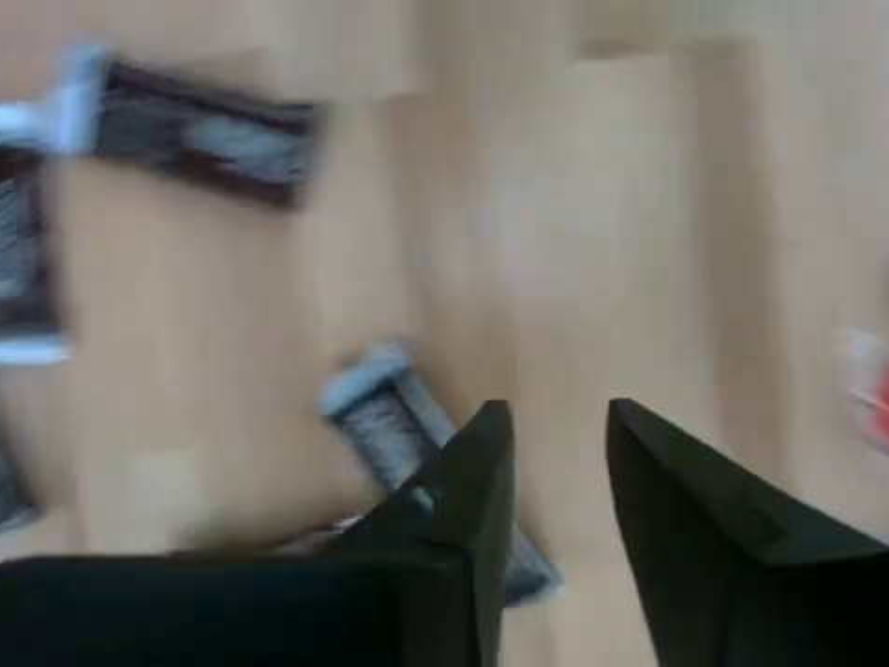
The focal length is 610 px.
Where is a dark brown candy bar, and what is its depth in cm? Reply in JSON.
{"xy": [176, 126], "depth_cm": 17.3}
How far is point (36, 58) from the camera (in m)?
0.18
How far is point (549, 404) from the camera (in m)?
0.17
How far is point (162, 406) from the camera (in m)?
0.19
